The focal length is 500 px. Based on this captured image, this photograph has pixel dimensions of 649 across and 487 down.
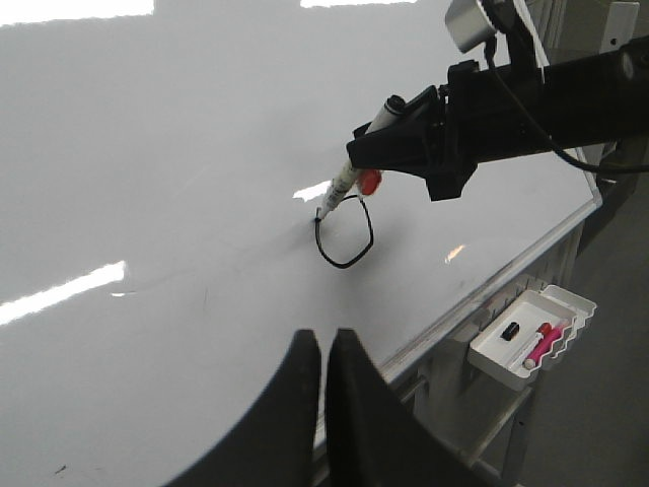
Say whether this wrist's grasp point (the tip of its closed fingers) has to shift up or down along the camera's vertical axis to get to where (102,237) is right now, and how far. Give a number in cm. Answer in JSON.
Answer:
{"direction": "up", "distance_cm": 2.3}

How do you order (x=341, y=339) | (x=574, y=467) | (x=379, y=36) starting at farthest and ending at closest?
(x=574, y=467) > (x=379, y=36) > (x=341, y=339)

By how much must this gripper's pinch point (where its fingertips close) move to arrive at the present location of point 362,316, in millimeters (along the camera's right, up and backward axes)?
(34, -52, -340)

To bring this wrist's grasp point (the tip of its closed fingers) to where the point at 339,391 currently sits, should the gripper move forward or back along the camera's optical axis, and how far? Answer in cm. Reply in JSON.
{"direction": "back", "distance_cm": 2.9}

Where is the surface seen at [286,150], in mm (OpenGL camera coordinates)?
(-34, 63, -437)

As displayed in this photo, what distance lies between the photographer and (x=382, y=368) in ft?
1.505

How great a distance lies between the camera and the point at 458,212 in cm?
58.3

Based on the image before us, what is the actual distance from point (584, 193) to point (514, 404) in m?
0.453

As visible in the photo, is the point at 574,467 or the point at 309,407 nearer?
the point at 309,407

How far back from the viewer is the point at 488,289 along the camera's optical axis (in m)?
0.584

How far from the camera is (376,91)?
52.8 cm

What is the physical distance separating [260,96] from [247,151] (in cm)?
5.3

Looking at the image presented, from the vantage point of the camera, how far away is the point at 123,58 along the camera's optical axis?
35.5 centimetres

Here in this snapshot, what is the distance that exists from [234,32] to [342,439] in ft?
1.311

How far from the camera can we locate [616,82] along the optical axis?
0.969 ft

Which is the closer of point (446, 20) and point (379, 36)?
point (446, 20)

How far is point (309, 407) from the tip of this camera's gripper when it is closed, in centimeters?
3.7

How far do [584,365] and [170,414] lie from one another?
5.591 feet

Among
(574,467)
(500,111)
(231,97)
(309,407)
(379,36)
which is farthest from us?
(574,467)

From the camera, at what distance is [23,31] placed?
0.316 metres

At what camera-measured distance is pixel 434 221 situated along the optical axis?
55.1cm

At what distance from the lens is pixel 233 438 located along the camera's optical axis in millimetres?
70

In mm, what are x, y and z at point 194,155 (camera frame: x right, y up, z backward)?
(-99, 51, -377)

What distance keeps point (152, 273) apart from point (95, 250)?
3.9 centimetres

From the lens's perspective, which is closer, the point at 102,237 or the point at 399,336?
the point at 102,237

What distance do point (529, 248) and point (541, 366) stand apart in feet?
0.568

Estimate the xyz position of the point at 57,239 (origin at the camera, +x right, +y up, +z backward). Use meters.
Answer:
(-0.163, -0.010, -0.307)
